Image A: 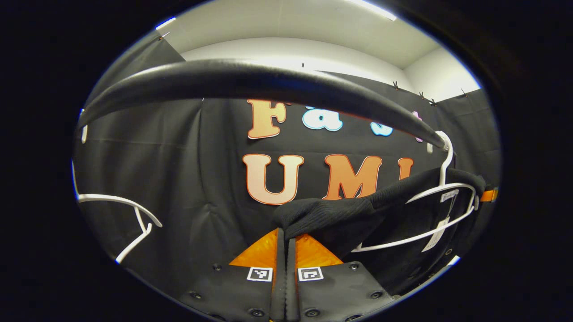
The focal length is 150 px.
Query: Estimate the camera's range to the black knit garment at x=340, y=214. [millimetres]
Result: Maybe 126mm.
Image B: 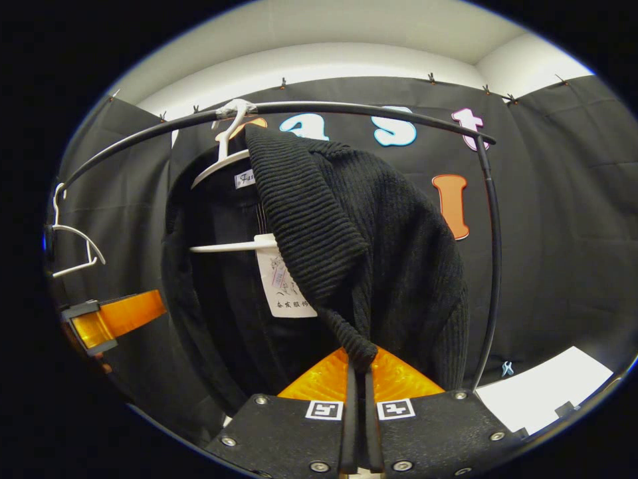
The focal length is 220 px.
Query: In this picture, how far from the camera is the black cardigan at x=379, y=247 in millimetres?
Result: It's about 125mm away.
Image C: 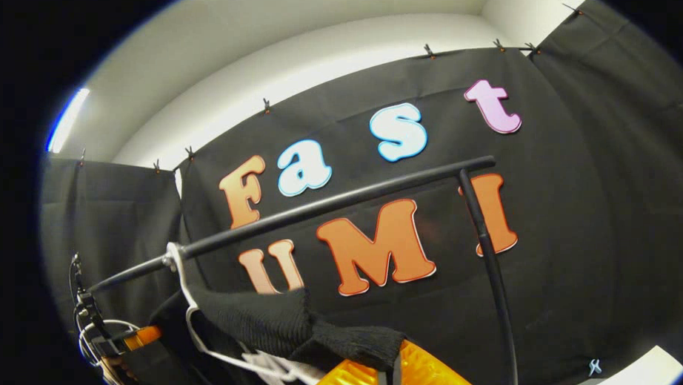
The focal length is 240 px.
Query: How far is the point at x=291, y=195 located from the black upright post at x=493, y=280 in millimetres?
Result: Looks like 812mm.
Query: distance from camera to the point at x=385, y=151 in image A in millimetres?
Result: About 688mm from the camera.
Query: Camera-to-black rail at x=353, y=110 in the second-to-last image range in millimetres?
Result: The black rail at x=353, y=110 in the second-to-last image sits about 223mm away.
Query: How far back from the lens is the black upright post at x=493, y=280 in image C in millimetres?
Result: I'd estimate 246mm.
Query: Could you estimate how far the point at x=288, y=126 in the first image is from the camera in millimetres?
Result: 750mm or so.
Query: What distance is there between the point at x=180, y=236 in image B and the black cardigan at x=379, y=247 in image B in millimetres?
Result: Looks like 217mm.
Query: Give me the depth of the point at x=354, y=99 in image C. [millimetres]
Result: Estimated at 956mm.
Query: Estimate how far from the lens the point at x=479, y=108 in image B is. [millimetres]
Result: 695mm or so.
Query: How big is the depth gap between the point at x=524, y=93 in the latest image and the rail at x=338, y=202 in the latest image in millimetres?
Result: 462mm, approximately.
